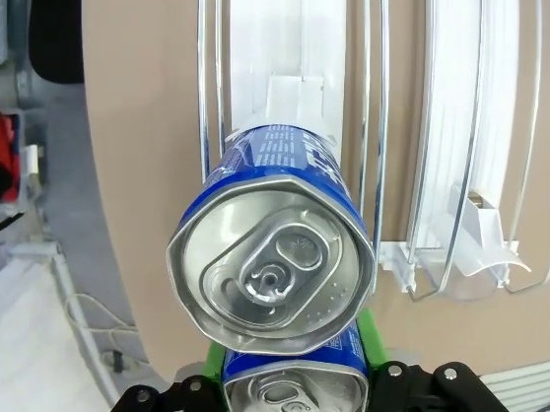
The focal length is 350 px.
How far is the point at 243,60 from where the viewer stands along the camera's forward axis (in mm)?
195

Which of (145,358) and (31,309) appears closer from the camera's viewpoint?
(31,309)

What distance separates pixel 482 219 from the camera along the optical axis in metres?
0.178

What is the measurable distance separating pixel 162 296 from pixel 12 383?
132.0 centimetres

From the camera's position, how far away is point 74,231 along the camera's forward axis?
50.60 inches

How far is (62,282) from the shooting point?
1.353 m

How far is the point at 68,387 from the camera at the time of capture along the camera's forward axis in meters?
1.329

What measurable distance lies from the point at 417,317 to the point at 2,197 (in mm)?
1334

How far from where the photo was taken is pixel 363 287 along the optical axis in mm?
86

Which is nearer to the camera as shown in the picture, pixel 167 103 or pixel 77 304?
pixel 167 103

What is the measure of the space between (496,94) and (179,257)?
0.703ft

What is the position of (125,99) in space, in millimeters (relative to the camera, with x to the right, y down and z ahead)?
(-95, -70, 209)

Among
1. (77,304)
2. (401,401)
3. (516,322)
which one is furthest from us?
(77,304)

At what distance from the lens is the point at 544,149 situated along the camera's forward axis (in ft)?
0.674

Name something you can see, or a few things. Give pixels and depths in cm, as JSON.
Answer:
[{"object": "blue can", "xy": [294, 409], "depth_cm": 10.3}]

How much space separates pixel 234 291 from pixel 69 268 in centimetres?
155.9

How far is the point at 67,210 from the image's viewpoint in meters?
1.253

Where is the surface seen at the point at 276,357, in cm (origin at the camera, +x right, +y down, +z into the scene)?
(0.0, 4.5, 9.9)
